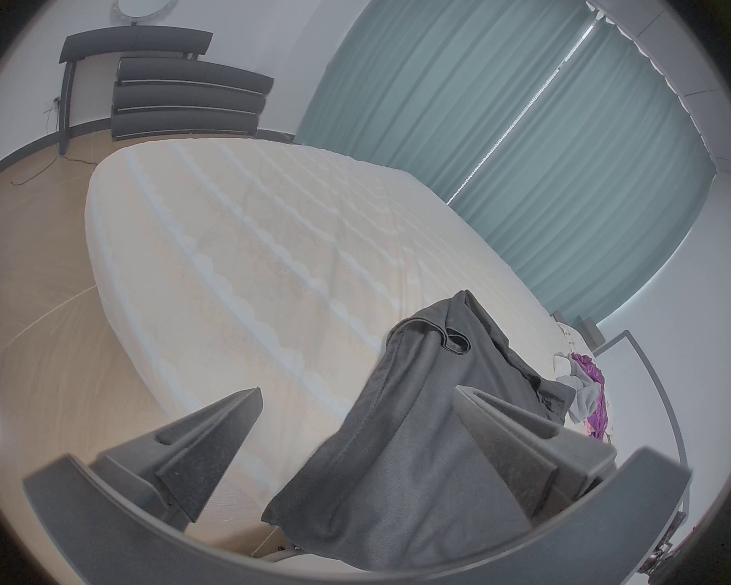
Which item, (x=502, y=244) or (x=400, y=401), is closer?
(x=400, y=401)

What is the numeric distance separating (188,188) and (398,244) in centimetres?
33.5

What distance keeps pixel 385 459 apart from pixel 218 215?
0.932ft

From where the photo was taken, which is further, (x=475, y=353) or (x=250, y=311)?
(x=475, y=353)

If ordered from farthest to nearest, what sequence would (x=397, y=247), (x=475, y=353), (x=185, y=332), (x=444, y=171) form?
1. (x=444, y=171)
2. (x=397, y=247)
3. (x=475, y=353)
4. (x=185, y=332)

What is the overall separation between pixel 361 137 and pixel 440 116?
2.234 ft

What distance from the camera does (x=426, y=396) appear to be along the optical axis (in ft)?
0.63

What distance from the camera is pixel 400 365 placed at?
19.2 centimetres

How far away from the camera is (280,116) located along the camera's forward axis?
59.19 inches

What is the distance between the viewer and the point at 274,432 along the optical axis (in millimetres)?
117

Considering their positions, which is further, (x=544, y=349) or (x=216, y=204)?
(x=544, y=349)

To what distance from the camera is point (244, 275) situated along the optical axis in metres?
0.17

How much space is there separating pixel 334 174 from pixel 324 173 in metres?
0.04

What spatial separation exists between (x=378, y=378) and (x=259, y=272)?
0.477 feet

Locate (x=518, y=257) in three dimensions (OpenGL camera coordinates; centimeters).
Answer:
(118.8, 26.7, -139.3)

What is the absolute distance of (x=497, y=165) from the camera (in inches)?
46.75

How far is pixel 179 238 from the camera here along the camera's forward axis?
0.497ft

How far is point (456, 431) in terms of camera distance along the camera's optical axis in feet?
0.60

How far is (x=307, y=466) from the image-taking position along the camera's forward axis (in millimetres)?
109

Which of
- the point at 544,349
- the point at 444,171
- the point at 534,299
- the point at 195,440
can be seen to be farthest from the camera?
the point at 444,171

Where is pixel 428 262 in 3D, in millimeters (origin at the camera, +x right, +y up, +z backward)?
(125, 58, -403)

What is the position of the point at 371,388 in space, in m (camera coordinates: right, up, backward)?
(0.006, -0.081, -0.166)

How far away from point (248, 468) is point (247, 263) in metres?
0.17
